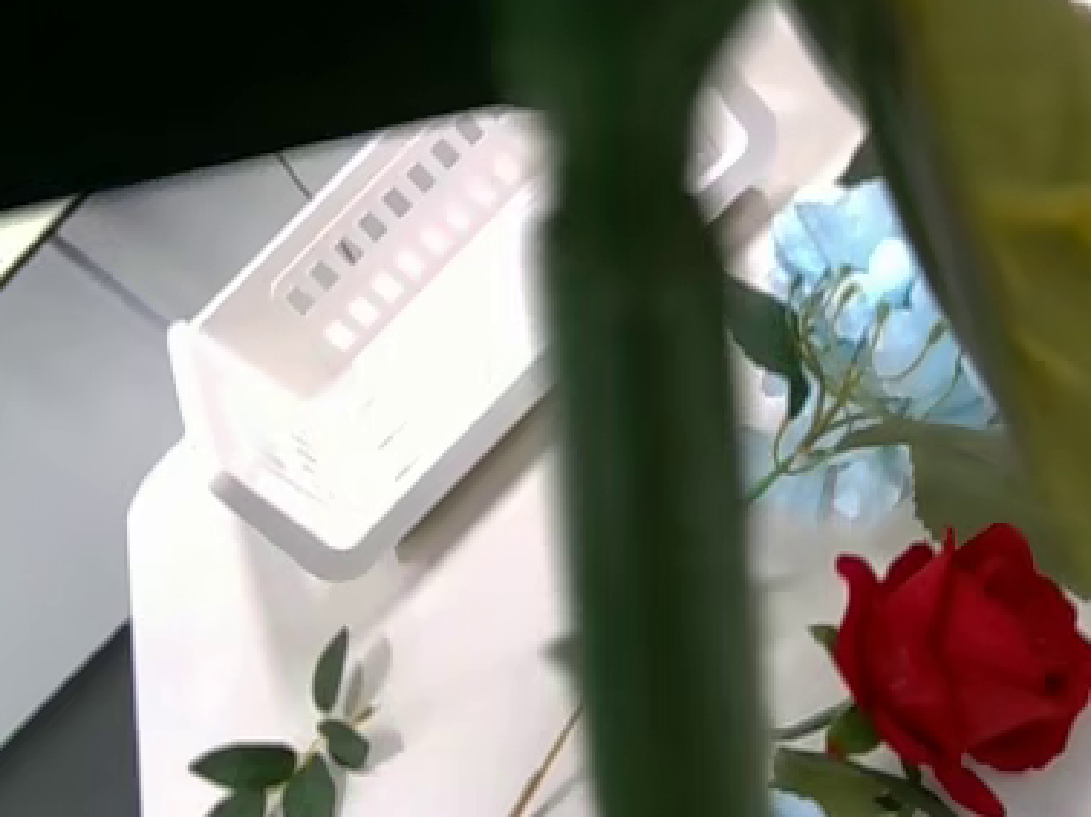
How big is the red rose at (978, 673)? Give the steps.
Real span ≈ 7.4 cm
Endpoints: (896, 561), (1045, 763)
Apparent span = sqrt((1045 - 896)^2 + (763 - 561)^2) = 251 px
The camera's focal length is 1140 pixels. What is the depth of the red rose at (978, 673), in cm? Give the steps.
Distance from the camera = focal length * real span / apparent span = 1140 * 7.4 / 251 = 33.6 cm
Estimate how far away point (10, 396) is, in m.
2.363
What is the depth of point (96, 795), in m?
2.305
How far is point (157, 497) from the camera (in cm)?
95.9
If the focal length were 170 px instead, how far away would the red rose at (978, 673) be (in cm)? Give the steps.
Distance from the camera = focal length * real span / apparent span = 170 * 7.4 / 251 = 5.0 cm
